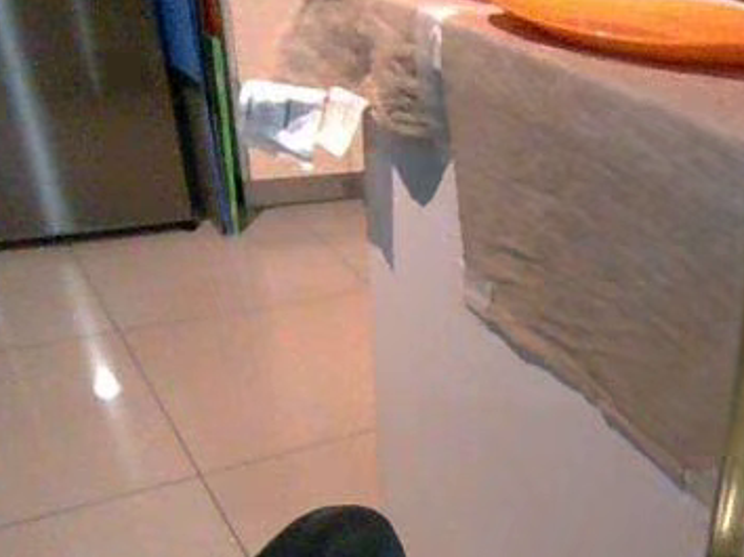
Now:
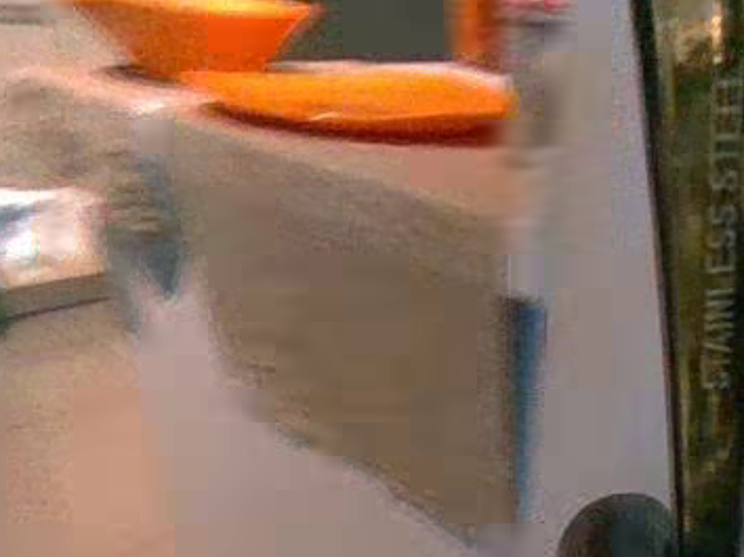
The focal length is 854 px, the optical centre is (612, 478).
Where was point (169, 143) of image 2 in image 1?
[453, 52]
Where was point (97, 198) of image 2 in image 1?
[374, 100]
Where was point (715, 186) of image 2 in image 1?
moved
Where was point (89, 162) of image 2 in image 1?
[373, 65]
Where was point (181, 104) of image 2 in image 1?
[471, 13]
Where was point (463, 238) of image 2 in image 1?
[742, 173]
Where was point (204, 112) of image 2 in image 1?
[491, 23]
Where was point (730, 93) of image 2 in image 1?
moved
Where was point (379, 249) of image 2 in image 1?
[648, 175]
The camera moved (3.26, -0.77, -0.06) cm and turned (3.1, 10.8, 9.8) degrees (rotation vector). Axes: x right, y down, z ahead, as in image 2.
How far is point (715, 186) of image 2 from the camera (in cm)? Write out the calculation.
Match in image 1: it moved, so can't triangulate
Depth by eye: about 6.3 cm
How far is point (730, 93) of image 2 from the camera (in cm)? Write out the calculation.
Match in image 1: it moved, so can't triangulate
Depth by eye: about 6.0 cm
